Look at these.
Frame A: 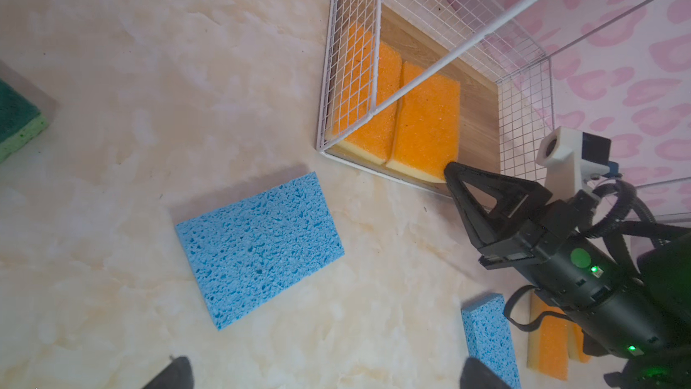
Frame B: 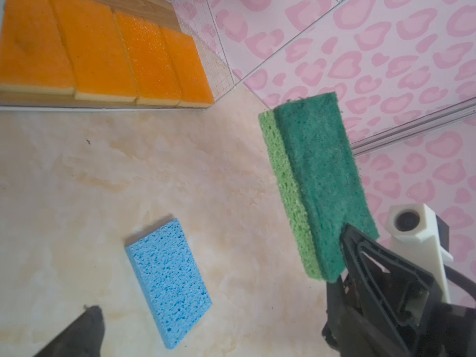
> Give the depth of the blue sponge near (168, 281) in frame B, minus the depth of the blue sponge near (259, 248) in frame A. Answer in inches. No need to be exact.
3 in
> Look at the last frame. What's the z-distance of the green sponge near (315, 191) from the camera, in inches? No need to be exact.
About 6 in
